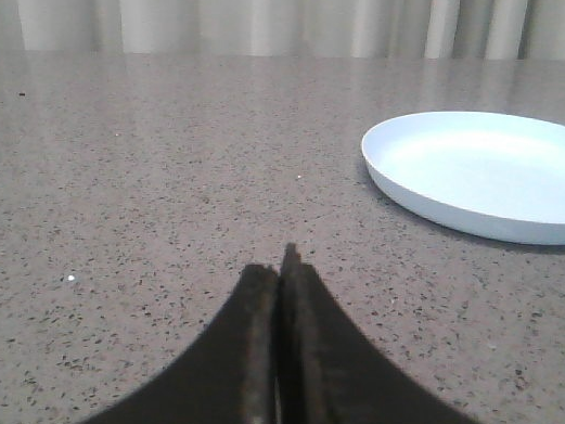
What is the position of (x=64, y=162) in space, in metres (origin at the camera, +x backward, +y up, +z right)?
(-0.379, 0.036, -0.155)

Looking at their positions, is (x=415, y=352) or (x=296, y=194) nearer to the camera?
(x=415, y=352)

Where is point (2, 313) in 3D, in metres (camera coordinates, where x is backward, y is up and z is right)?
(-0.234, -0.044, -0.120)

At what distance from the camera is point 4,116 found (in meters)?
0.463

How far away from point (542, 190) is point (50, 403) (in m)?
0.312

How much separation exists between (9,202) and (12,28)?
49.7 centimetres

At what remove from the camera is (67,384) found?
0.200 metres

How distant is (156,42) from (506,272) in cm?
58.6

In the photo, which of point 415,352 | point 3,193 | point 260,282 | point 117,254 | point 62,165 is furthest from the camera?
point 62,165

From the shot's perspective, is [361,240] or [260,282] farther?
[361,240]

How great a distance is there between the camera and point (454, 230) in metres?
0.306

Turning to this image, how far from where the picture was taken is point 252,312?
95 millimetres

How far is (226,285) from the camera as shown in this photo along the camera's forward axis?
0.254 meters

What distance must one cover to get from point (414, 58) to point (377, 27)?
0.229 ft

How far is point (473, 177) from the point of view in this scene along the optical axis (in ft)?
1.214

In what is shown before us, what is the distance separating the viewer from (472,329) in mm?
232

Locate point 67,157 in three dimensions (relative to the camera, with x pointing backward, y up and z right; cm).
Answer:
(-38.5, 3.9, -15.6)

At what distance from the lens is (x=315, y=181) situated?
0.360 meters

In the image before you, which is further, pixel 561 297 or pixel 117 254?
pixel 117 254

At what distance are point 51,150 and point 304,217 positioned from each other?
20.9cm

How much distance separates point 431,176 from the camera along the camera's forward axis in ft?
1.215

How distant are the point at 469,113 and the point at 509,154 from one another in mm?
49

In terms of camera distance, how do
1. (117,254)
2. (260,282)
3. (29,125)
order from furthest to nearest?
1. (29,125)
2. (117,254)
3. (260,282)
